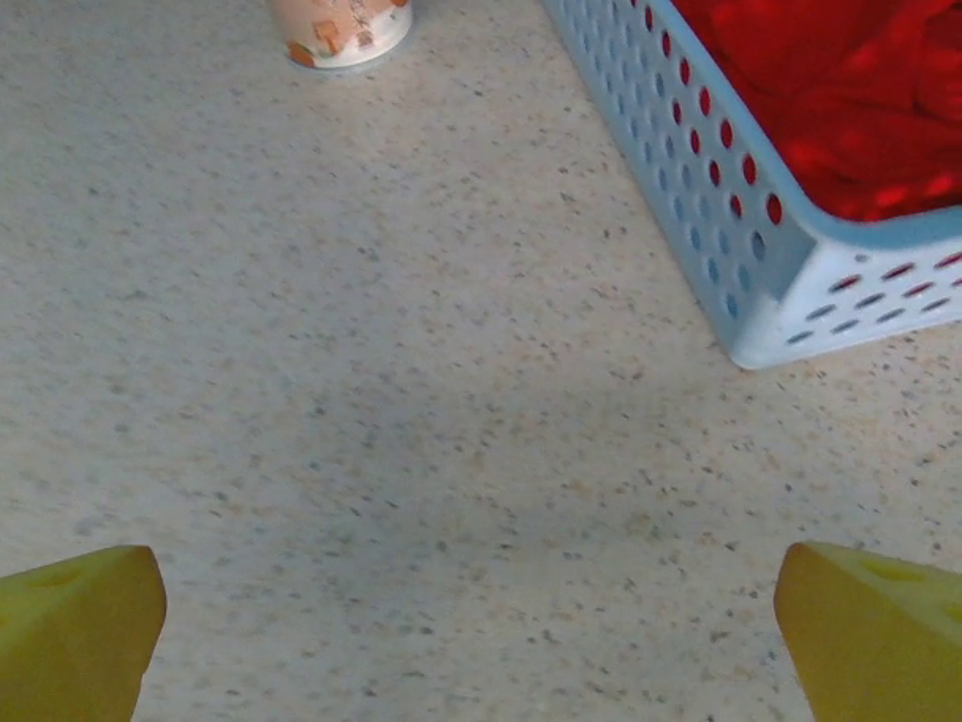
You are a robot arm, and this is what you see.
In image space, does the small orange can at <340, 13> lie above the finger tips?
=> Yes.
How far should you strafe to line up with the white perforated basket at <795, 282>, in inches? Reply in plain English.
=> In the left-right direction, the white perforated basket at <795, 282> is displaced from the claw by 3.3 inches to the right.
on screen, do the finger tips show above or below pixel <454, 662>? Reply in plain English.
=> The finger tips appear above pixel <454, 662> in the image.
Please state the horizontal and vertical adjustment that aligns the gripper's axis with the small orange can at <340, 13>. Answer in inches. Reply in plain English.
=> To center the small orange can at <340, 13> on the tool axis, the gripper moves 2.3 inches to the left and 3.4 inches up.
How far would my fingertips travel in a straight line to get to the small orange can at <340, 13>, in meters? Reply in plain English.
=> The distance separating the small orange can at <340, 13> from the fingertips is 0.284 meters.
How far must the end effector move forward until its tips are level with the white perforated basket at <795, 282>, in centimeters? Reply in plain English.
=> For the fingertips to be even with the white perforated basket at <795, 282>, the arm must advance 8.2 centimeters.
